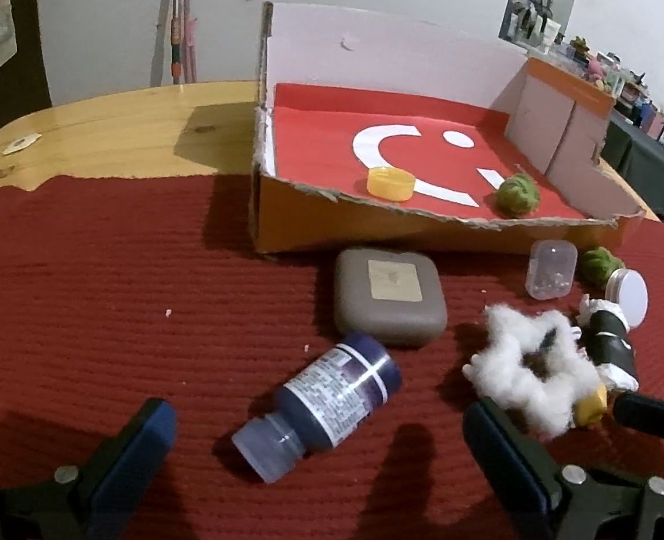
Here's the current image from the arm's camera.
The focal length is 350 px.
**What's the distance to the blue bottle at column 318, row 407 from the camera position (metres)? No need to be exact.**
0.10 m.

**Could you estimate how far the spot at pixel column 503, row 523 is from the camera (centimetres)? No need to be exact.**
10 cm.

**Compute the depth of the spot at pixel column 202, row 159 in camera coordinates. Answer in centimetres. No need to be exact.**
25 cm.

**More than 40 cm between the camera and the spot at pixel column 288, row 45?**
No.

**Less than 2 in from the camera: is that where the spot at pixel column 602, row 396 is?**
No.

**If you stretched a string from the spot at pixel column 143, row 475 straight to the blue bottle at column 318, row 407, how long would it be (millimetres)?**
57 mm.

